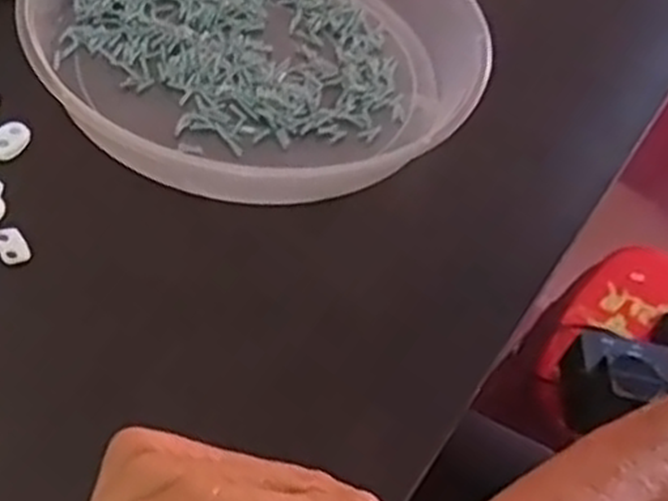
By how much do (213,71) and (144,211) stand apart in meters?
0.105

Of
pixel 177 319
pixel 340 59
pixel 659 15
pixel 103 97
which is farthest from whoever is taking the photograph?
pixel 659 15

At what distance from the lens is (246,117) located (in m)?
0.439

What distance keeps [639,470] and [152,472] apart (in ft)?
0.584

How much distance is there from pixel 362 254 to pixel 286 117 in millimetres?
84

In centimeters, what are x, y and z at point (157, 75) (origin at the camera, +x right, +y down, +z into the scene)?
(-9.2, -9.2, 44.6)

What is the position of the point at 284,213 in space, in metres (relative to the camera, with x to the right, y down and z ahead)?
(-0.023, -0.017, 0.403)

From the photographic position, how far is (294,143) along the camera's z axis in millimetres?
435

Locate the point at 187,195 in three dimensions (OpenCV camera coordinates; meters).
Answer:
(-0.068, -0.025, 0.398)

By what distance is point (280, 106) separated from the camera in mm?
443

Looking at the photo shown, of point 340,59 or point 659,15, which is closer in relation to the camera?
point 340,59

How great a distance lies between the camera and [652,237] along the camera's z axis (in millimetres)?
1639

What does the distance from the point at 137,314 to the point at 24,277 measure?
50 mm

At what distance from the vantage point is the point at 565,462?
0.328 metres

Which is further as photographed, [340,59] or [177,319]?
[340,59]

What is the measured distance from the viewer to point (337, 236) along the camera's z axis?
40.9 cm

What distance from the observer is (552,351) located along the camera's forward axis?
80.0 cm

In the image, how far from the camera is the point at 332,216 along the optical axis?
411mm

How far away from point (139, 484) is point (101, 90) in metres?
0.266

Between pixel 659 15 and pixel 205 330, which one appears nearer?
pixel 205 330

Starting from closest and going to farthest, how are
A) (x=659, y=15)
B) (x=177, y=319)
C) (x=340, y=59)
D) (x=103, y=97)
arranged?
(x=177, y=319) → (x=103, y=97) → (x=340, y=59) → (x=659, y=15)

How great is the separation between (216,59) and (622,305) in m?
0.525

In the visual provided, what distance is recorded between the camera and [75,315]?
0.350m
